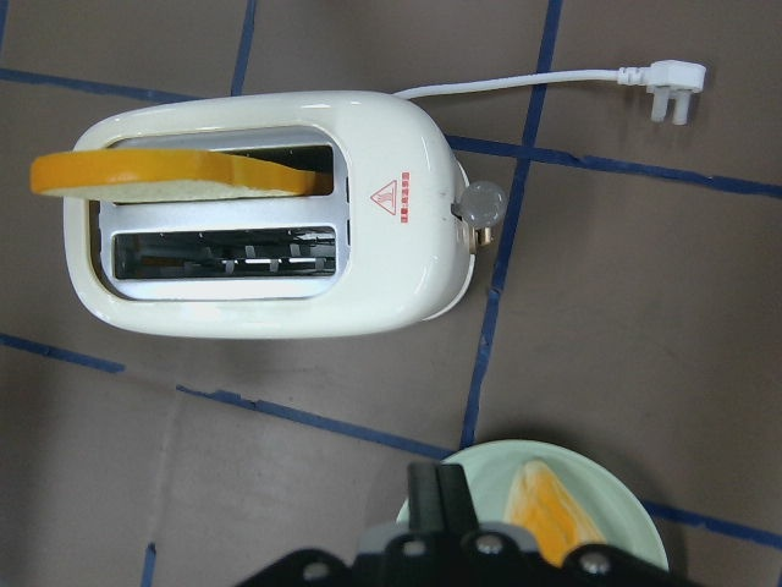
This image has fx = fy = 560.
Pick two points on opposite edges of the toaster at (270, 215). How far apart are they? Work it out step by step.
Actual size: about 22.0 cm
Endpoints: (64, 226), (456, 207)
Apparent size = sqrt((456 - 64)^2 + (226 - 207)^2) = 392 px
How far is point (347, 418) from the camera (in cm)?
45.7
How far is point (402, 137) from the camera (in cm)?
28.0
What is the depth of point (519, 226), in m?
0.428
